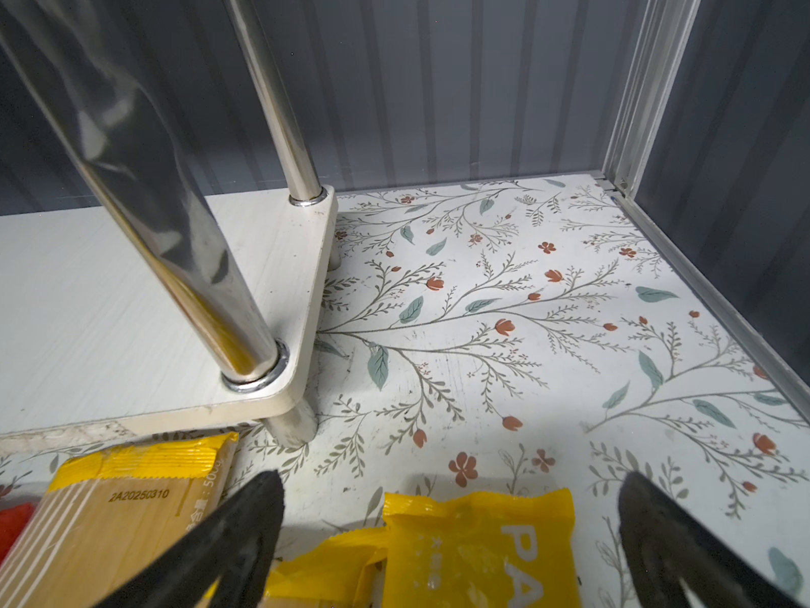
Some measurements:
* **the yellow spaghetti bag @ column 480, row 549 left-right relation to gripper:** Right.
